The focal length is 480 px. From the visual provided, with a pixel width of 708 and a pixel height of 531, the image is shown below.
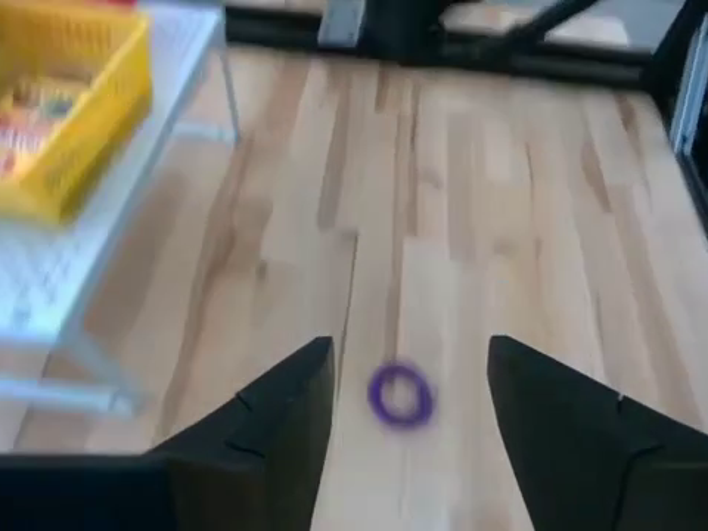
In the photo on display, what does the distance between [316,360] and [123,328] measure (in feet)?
1.19

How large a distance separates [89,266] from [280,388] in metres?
0.24

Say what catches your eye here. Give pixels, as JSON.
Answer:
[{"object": "purple ring", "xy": [398, 397]}]

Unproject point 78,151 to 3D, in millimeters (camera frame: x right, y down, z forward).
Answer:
(-154, -64, 272)

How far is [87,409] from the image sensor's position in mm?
361

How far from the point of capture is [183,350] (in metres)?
0.39

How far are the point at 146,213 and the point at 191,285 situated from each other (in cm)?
9.8

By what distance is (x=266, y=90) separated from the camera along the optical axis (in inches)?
22.82

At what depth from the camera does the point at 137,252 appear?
0.44 meters

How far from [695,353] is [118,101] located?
1.622 ft

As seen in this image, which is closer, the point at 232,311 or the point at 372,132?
the point at 232,311

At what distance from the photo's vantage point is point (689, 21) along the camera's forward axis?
54.1 cm

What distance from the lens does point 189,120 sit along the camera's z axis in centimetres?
54.2

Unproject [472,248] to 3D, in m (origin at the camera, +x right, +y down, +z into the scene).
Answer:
(0.116, -0.016, 0.461)

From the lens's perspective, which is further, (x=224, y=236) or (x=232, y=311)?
(x=224, y=236)

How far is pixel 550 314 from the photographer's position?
0.42 m

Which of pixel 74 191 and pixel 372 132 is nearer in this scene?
pixel 74 191

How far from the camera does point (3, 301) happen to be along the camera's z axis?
0.26 m
